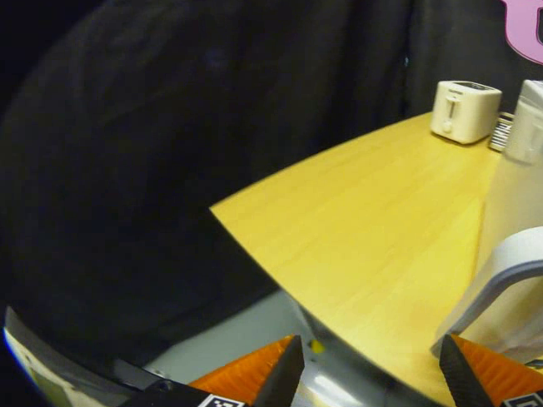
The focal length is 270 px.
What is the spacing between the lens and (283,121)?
0.666m

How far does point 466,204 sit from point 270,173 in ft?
1.688

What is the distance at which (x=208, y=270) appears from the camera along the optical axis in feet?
2.655

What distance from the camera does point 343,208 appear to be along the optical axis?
384 mm

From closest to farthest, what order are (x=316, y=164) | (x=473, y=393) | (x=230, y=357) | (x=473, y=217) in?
(x=473, y=393), (x=473, y=217), (x=316, y=164), (x=230, y=357)

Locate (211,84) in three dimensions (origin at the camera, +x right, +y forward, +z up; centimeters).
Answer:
(-15.4, 52.7, 29.0)

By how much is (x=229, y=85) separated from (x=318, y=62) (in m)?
0.237

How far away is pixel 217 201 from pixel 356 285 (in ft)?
1.650

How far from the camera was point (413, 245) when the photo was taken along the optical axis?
0.990 feet

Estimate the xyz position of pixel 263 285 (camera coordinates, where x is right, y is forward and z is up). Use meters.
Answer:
(-0.044, 0.977, -0.349)

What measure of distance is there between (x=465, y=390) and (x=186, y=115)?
629 millimetres

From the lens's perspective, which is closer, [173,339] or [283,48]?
[283,48]

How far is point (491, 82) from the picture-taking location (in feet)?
1.727

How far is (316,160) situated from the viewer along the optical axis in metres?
0.514

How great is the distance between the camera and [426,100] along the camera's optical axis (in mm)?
736

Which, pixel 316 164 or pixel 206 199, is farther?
pixel 206 199

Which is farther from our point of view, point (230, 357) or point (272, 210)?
point (230, 357)

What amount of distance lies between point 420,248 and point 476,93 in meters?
0.444

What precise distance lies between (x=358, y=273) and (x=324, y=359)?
747 mm

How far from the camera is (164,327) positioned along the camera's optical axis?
0.845 m

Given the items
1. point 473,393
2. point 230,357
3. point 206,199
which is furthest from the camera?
point 230,357

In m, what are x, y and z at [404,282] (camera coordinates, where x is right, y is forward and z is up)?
(0.147, 0.262, -0.103)

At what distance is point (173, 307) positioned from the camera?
815mm
